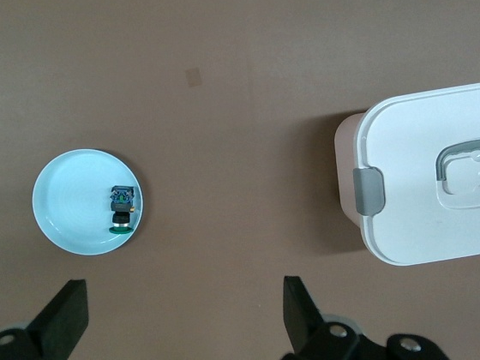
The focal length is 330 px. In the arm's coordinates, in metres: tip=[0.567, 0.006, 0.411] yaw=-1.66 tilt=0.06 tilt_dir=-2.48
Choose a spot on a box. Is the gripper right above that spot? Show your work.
Box: pixel (420, 180)
Where the gripper would land: (192, 162)
Gap right in the picture: about 0.309 m
Gap up in the picture: about -0.011 m
Picture right, in the arm's axes = (cos(yaw), sin(yaw)) = (cos(-1.66), sin(-1.66)) = (-0.089, -0.996)
Picture up, in the arm's axes = (-sin(yaw), cos(yaw)) = (0.996, -0.089)
Move = gap right * picture right + gap up * picture up = 0.309 * (-0.089, -0.996) + (-0.011) * (0.996, -0.089) = (-0.038, -0.307) m
Goal = tip + move = (0.567, 0.006) + (-0.038, -0.307) = (0.529, -0.301) m
Distance to move = sqrt((-0.038)^2 + (-0.307)^2) = 0.309 m
Lined up (within 0.02 m)? 0.309 >= 0.02, so no
